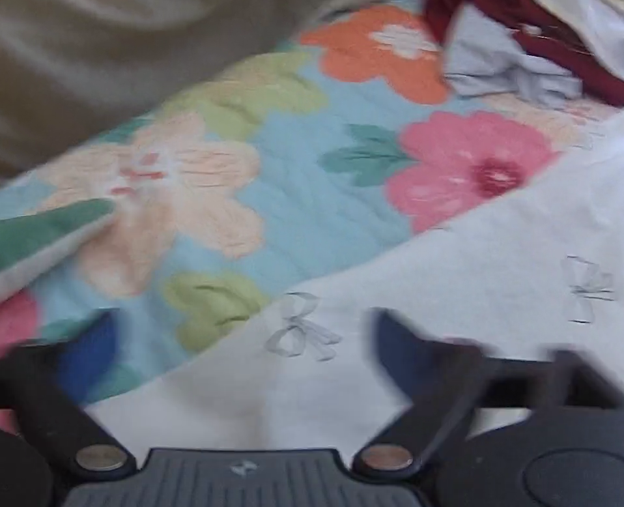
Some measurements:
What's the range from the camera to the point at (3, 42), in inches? 14.4 in
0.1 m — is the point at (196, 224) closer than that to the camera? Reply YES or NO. NO
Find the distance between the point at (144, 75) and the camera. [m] 0.491 m
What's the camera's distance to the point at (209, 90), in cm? 32.5 cm
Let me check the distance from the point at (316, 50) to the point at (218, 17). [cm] 18.4 cm
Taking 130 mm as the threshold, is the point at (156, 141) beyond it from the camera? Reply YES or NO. YES
